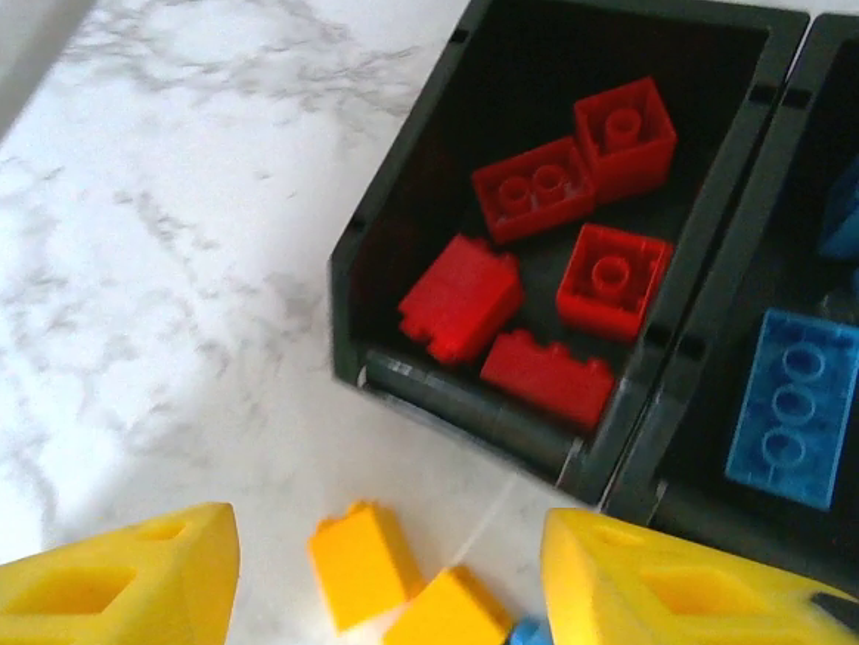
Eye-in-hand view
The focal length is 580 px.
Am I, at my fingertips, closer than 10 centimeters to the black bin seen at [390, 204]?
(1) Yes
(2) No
(2) No
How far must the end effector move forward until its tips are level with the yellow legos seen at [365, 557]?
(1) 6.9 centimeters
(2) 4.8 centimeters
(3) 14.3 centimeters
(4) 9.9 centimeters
(4) 9.9 centimeters
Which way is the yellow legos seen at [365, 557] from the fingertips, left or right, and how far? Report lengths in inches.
Left by 0.4 inches
